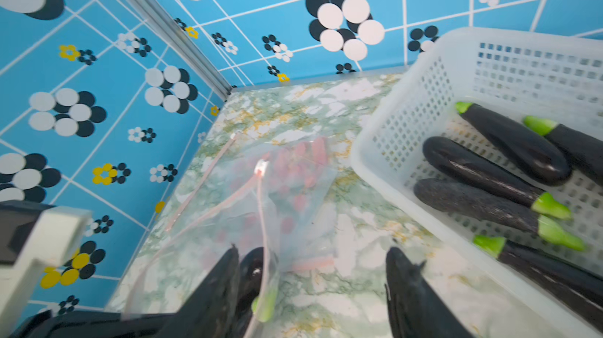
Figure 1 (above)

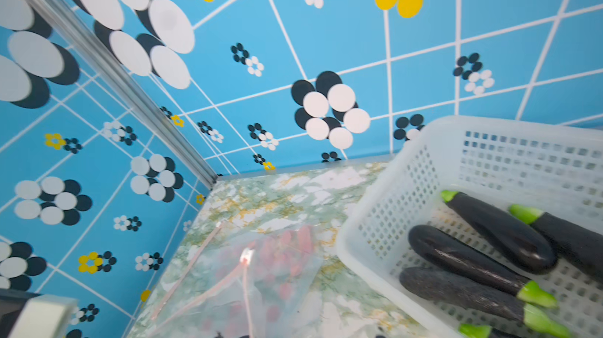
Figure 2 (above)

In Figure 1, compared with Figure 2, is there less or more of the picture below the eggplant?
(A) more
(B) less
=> A
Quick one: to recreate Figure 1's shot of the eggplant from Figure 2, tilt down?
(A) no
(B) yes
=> B
